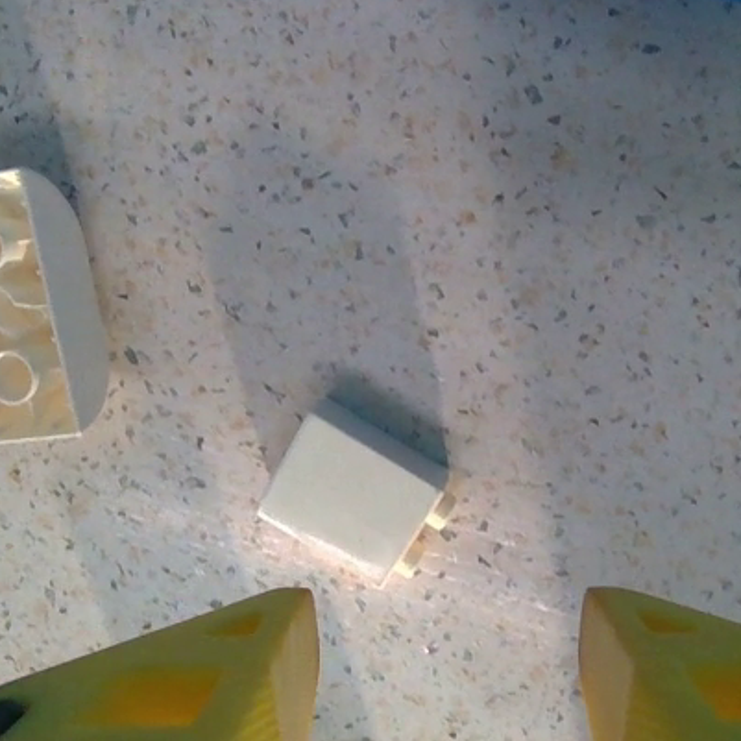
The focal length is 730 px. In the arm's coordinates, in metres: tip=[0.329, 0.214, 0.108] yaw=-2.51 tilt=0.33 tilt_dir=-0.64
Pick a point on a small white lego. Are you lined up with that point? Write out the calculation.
Small white lego: pixel (355, 490)
Spot straight below the gripper: (481, 436)
Offset right in the picture ≈ -0.030 m
Offset up in the picture ≈ -0.011 m
Picture right, in the arm's axes = (cos(yaw), sin(yaw)) = (cos(-2.51), sin(-2.51)) = (-0.807, -0.590)
Picture up, in the arm's axes = (-sin(yaw), cos(yaw)) = (0.590, -0.807)
Move = offset right × picture right + offset up × picture up = -0.030 × (-0.807, -0.590) + (-0.011) × (0.590, -0.807) = (0.018, 0.027) m
New position = tip + move = (0.329, 0.214) + (0.018, 0.027) = (0.347, 0.241) m
Distance to move = √(0.018² + 0.027²) = 0.032 m
Lined up (within 0.02 m)? 0.032 ≥ 0.02, so no
